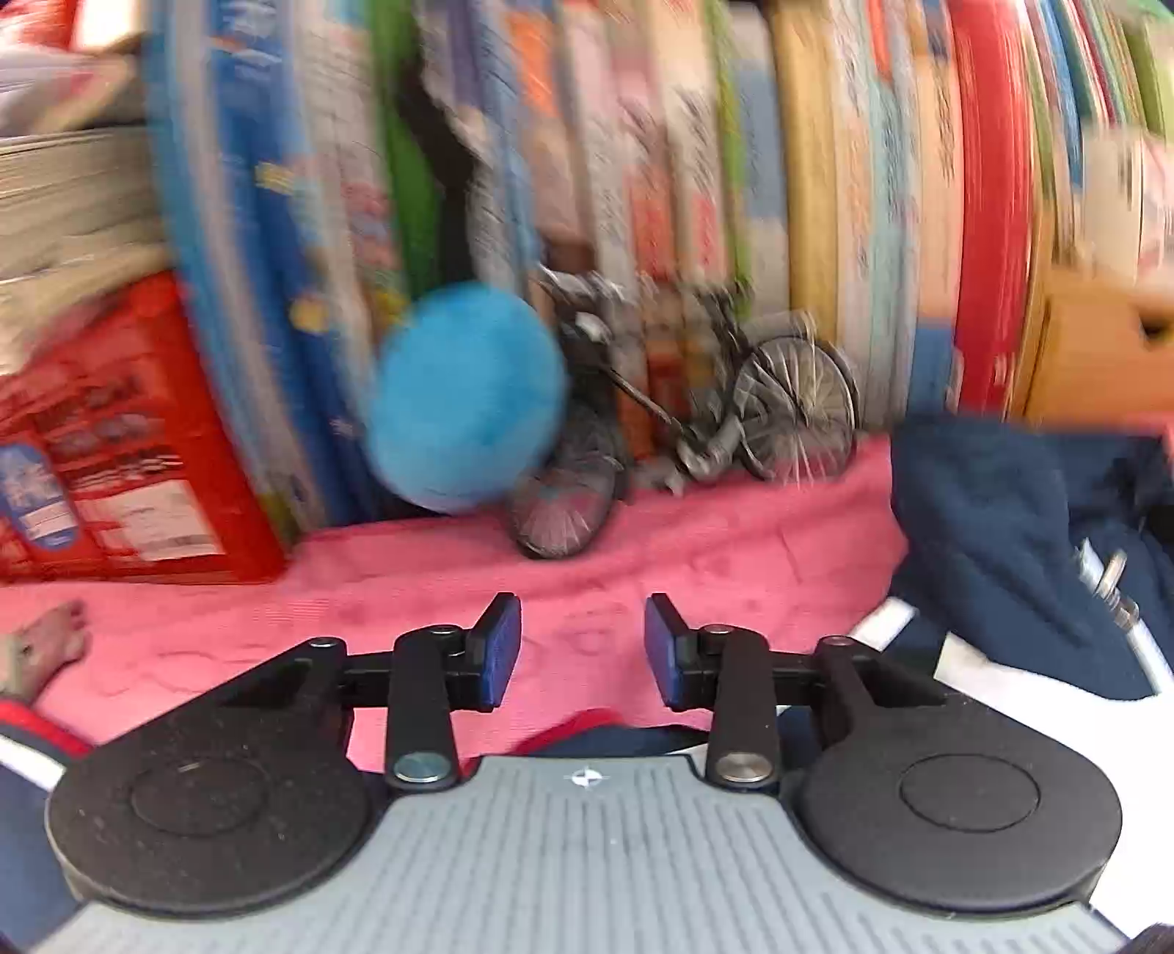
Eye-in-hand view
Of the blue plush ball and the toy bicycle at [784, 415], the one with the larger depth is the toy bicycle.
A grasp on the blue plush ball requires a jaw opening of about 6 cm.
